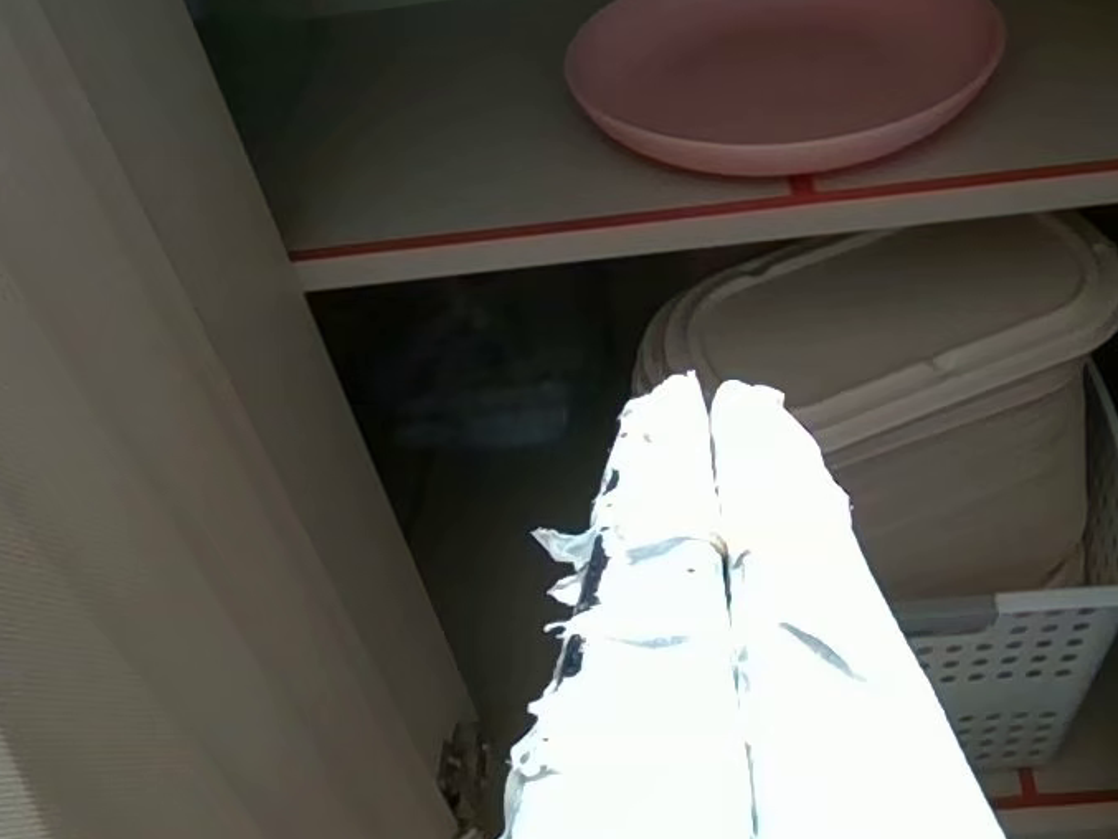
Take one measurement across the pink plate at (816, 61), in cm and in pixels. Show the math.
Real span ≈ 19.5 cm
Edge pixels: (569, 80), (1002, 47)
Span in pixels = √((1002 − 569)² + (80 − 47)²) = 434 px
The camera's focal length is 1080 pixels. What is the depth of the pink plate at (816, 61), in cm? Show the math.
Depth = focal length × real span / span in pixels = 1080 × 19.5 / 434 = 48.5 cm
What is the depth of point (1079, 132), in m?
0.456
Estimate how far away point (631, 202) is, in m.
0.462
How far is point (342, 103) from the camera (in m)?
0.555
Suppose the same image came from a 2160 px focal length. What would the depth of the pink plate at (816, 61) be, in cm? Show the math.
Depth = focal length × real span / span in pixels = 2160 × 19.5 / 434 = 97.1 cm
